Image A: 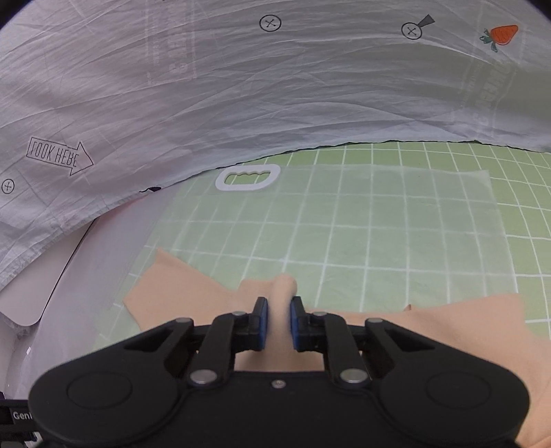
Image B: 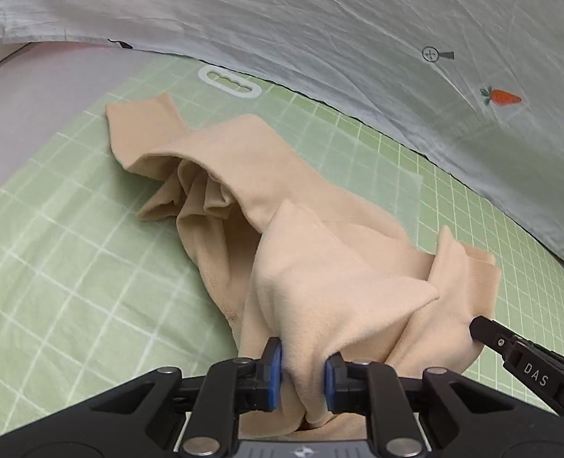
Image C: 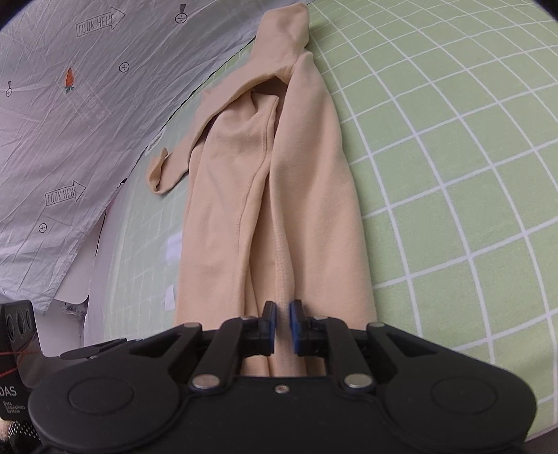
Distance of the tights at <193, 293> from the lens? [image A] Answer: 25.3 cm
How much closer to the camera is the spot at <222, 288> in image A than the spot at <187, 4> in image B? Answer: 19.2 cm
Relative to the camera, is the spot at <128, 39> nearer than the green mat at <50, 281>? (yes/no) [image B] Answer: no
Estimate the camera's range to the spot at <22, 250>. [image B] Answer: 23.7 cm
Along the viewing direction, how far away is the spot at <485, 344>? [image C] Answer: 9.8 cm
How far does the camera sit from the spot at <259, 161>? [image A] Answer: 37.7 cm
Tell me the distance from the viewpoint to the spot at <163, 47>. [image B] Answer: 47.3 cm
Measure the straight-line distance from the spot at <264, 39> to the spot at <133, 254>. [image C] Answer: 40.6 cm
